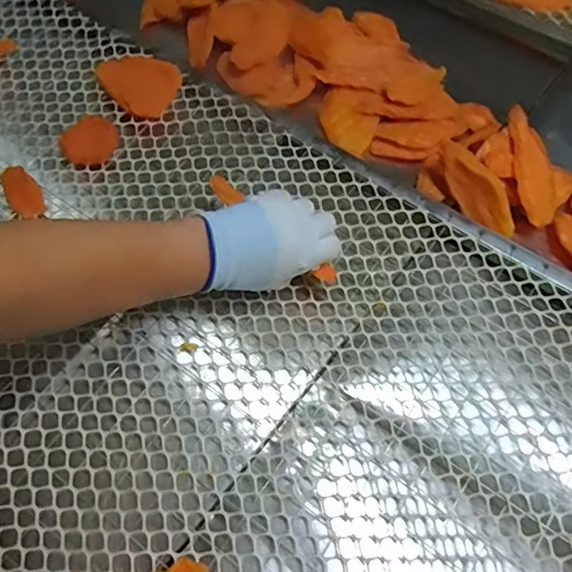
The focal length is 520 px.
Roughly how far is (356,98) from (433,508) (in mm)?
435

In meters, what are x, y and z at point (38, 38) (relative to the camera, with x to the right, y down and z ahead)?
(-0.298, -0.297, 0.632)

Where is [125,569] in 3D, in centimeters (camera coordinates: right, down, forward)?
(-12.6, 22.3, 39.1)

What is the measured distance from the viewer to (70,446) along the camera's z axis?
0.43 m

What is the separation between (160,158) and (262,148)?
110 millimetres

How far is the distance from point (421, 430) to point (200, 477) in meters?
0.20

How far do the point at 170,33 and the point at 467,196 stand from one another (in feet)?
1.39

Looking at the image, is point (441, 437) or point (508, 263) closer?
point (441, 437)

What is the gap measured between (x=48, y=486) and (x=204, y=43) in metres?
0.51

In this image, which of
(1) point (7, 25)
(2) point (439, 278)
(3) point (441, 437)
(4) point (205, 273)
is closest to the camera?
(4) point (205, 273)

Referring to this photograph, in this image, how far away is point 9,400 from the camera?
17.27 inches

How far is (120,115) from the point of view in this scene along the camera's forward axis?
58.8 centimetres

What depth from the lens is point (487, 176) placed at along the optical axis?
0.53 metres

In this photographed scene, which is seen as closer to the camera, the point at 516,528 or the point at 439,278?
the point at 516,528

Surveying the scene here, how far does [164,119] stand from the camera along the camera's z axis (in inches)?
23.08

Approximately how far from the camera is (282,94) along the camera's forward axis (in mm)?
629

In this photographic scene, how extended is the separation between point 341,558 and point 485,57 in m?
0.61

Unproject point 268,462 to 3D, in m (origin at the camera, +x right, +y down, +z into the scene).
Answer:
(-0.016, 0.151, 0.435)

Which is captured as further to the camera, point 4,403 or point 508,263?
point 508,263

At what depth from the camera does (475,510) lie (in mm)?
422

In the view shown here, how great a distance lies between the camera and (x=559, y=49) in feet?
2.12

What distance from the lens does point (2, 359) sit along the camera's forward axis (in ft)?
1.49

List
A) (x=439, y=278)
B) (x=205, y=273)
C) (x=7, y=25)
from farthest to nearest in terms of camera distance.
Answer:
1. (x=7, y=25)
2. (x=439, y=278)
3. (x=205, y=273)
